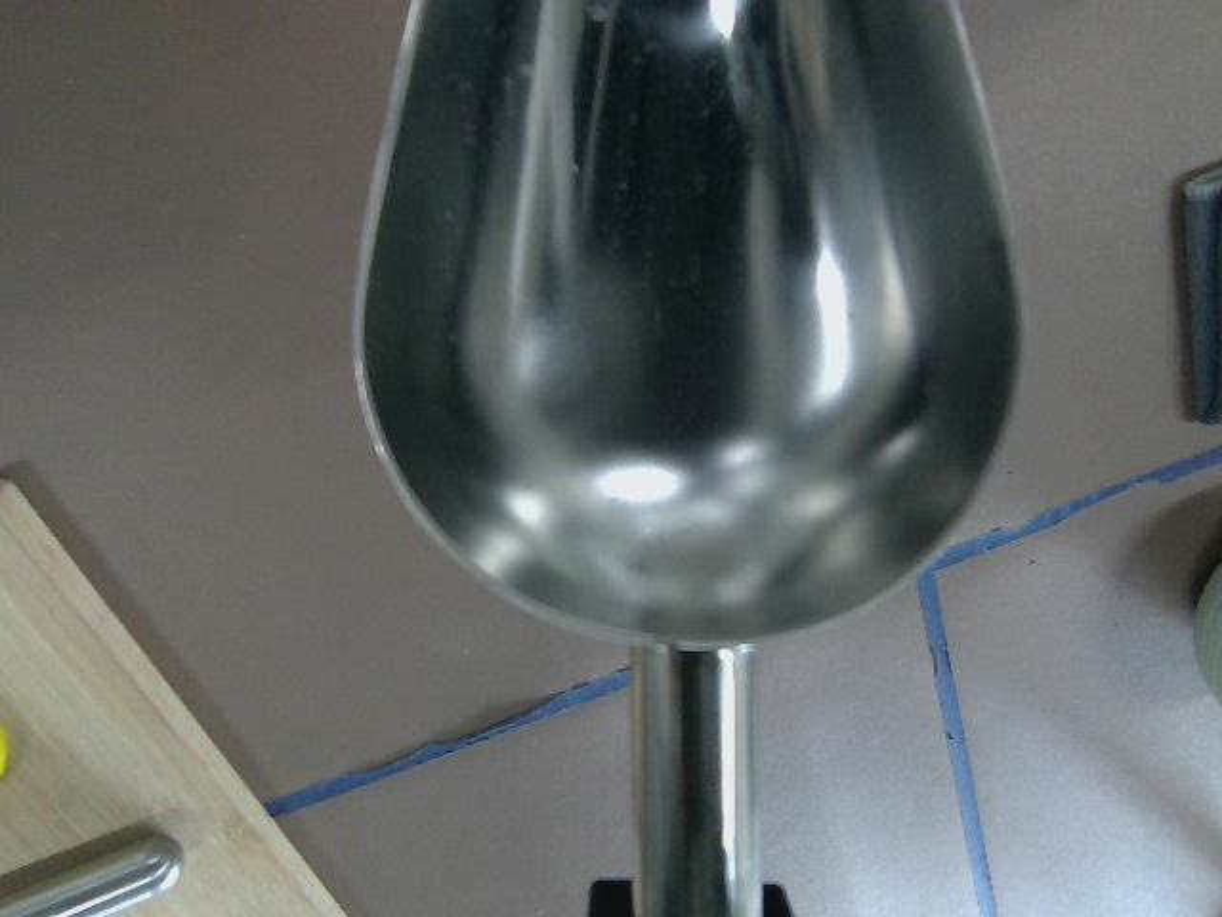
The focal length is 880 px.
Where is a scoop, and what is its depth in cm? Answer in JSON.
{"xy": [690, 325], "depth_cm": 13.4}
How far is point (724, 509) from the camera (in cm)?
12.5
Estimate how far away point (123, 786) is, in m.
0.380
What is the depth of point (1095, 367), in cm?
41.9
